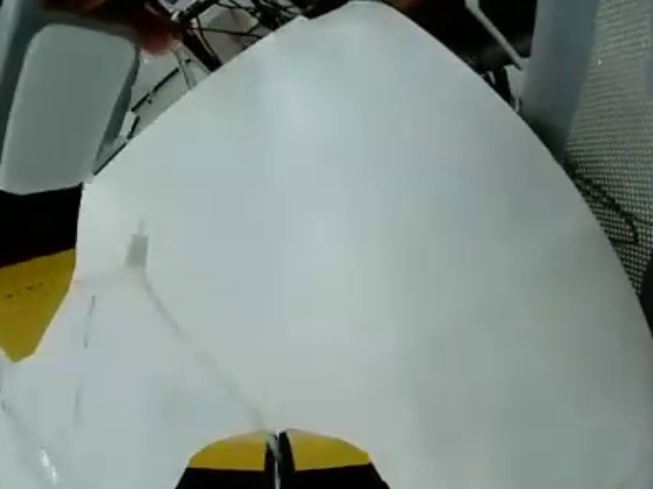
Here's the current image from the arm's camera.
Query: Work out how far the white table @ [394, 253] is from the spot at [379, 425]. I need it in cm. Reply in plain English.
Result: A string stretched from the white table @ [394, 253] to the spot at [379, 425] would measure 11.6 cm.
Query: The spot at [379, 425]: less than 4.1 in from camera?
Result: Nope.
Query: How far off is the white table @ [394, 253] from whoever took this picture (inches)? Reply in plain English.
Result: The white table @ [394, 253] sits 9.5 in from the camera.
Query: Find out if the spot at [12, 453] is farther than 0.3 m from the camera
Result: Yep.
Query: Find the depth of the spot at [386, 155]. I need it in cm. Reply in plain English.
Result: From the viewpoint of this photo, the spot at [386, 155] is 29.4 cm away.
